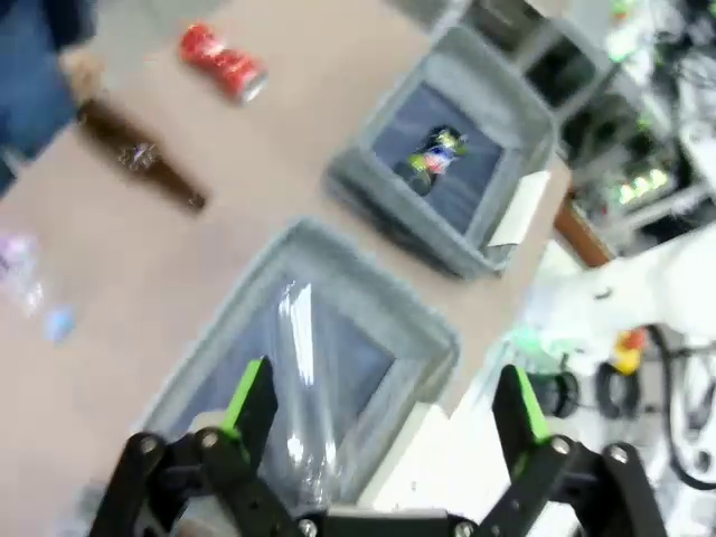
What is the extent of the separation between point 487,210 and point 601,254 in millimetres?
1255

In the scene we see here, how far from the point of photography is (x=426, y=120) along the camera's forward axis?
0.488 m

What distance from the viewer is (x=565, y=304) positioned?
58.2 cm

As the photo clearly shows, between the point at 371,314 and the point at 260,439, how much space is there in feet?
0.963

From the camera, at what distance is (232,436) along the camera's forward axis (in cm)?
9.7

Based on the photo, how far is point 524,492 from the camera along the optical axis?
0.074 metres

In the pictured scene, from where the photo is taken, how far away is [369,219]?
1.449 feet

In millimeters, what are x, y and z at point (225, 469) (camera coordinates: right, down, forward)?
(-32, 41, 82)

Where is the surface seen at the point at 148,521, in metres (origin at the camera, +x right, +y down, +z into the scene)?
(-0.048, 0.051, 0.069)

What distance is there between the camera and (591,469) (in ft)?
0.275

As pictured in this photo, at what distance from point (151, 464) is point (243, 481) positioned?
0.078 feet

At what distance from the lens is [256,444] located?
114 mm

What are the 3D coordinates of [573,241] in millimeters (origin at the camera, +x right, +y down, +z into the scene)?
(846, -198, 1496)

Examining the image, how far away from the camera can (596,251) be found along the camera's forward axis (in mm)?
1453

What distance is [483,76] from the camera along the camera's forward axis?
0.464 metres
